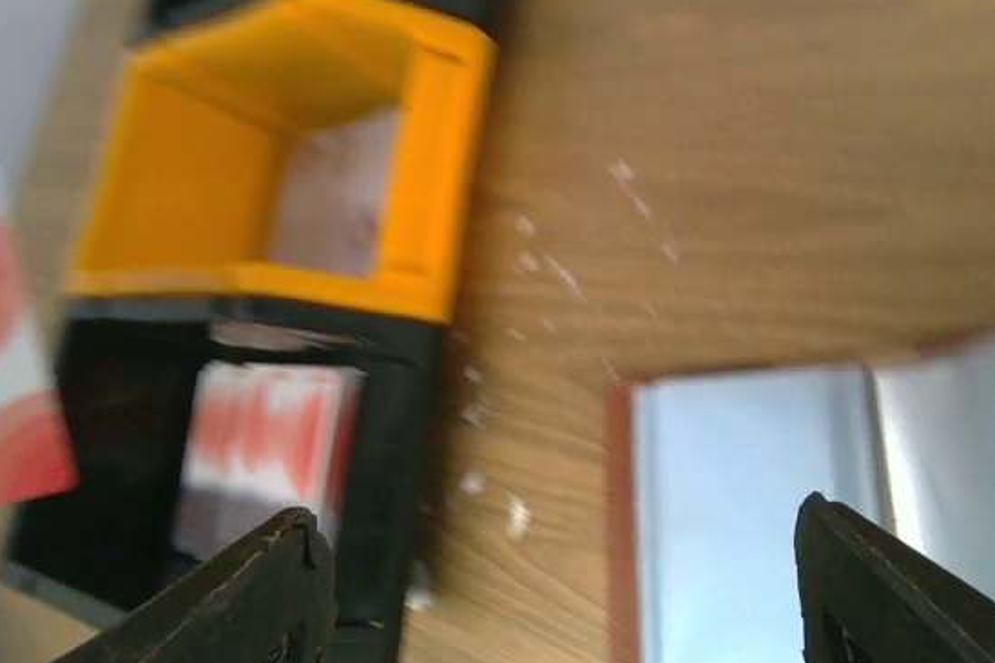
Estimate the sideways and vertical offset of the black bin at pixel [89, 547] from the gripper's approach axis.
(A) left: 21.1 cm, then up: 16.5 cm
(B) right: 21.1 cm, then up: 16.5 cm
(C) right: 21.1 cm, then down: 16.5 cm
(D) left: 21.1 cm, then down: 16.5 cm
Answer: (D) left: 21.1 cm, then down: 16.5 cm
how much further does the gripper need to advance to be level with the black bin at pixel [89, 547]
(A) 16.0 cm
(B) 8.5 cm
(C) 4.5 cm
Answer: (A) 16.0 cm
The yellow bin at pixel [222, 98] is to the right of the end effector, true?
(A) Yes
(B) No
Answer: (B) No
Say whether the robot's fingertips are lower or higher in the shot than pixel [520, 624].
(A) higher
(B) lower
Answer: (A) higher
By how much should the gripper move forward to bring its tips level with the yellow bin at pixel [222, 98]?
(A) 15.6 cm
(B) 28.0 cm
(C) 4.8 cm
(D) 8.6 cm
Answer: (B) 28.0 cm
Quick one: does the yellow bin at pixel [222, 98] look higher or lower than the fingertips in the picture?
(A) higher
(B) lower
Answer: (A) higher
